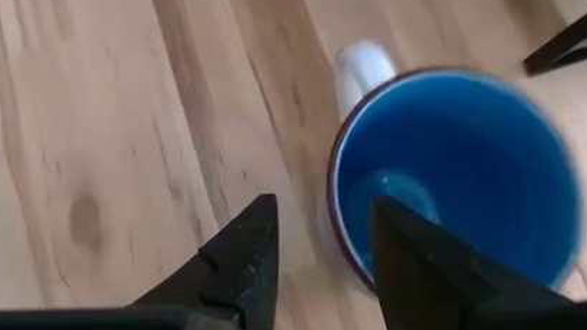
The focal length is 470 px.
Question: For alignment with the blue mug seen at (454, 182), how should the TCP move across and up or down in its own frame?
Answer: In the gripper's frame, pointing the fingers straight at the blue mug seen at (454, 182) calls for a shift of 7.1 cm to the right and 4.4 cm down.

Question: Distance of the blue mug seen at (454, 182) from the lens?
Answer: The camera is 22.3 cm from the blue mug seen at (454, 182).

